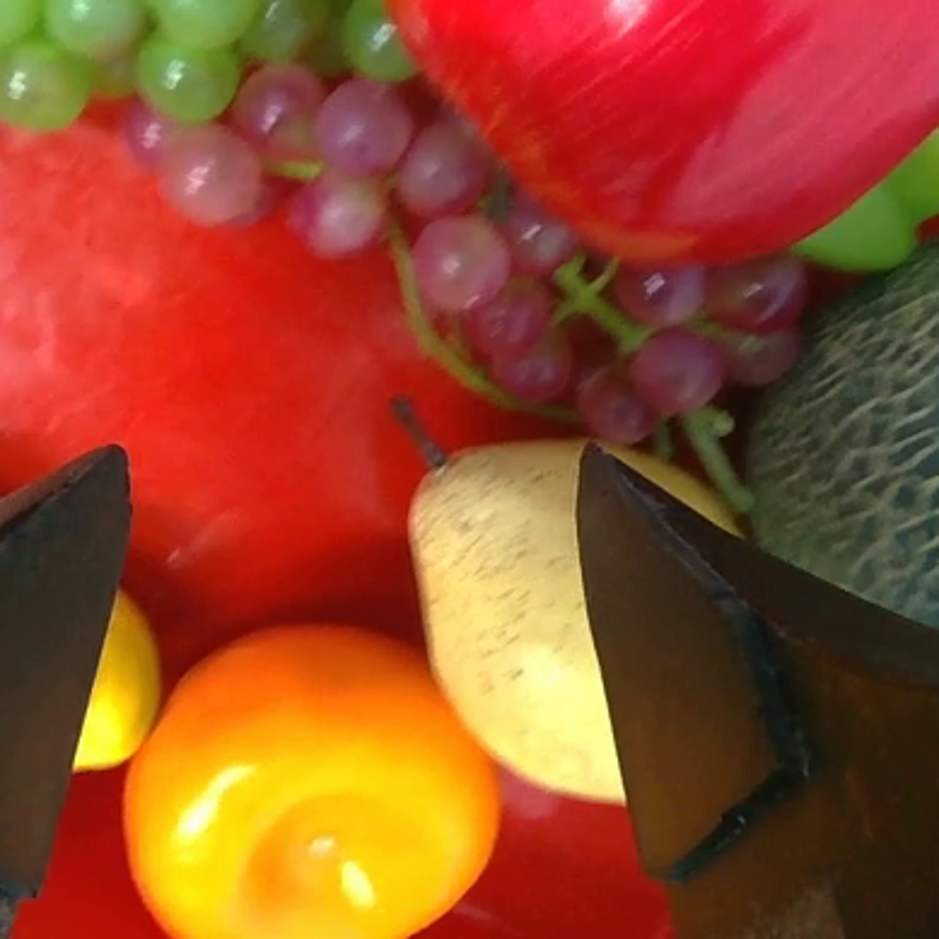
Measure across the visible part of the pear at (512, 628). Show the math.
Physical size ≈ 7.2 cm
Opposite edges: (493, 447), (529, 781)
Size in pixels = √((529 - 493)² + (781 - 447)²) = 336 px
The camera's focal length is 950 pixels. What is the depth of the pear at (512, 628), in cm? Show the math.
Distance = focal length · physical size / size in pixels = 950 · 7.2 / 336 = 20.4 cm
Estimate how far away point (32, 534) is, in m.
0.11
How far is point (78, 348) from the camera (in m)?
0.22
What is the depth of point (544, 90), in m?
0.11
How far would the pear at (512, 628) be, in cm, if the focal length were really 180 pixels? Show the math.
Distance = focal length · physical size / size in pixels = 180 · 7.2 / 336 = 3.9 cm
